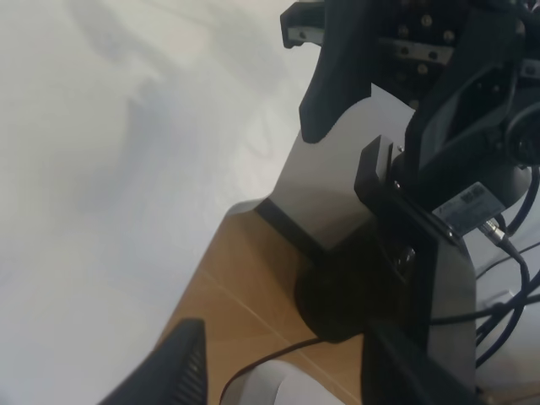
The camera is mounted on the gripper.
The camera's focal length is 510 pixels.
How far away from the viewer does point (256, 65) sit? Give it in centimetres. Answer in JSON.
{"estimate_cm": 48.7}

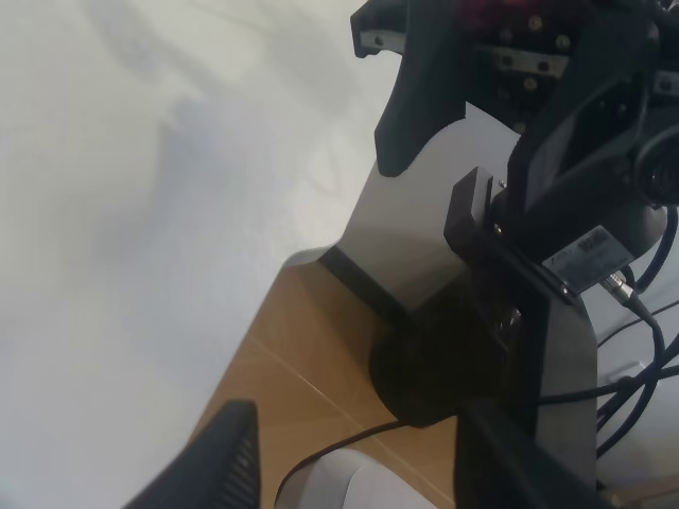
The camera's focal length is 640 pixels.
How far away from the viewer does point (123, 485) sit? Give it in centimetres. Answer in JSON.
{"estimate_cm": 23.4}

